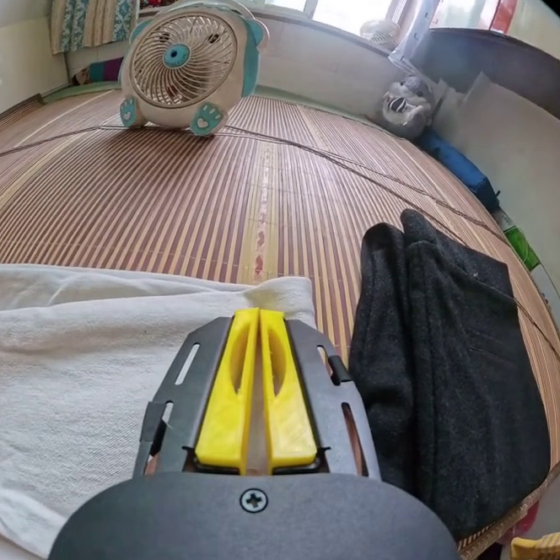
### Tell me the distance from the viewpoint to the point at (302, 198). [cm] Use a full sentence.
The point at (302, 198) has a depth from the camera of 32.1 cm.

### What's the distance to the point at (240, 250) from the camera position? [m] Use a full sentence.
Along the camera's viewing axis, the point at (240, 250) is 0.234 m out.

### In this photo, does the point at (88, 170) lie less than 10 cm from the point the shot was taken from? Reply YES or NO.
NO

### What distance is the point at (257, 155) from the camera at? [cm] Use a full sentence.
Relative to the camera, the point at (257, 155) sits at a depth of 38.6 cm.

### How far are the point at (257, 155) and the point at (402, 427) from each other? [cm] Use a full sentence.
A string stretched from the point at (257, 155) to the point at (402, 427) would measure 42.4 cm.

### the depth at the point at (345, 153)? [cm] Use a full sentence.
The point at (345, 153) has a depth from the camera of 52.6 cm.

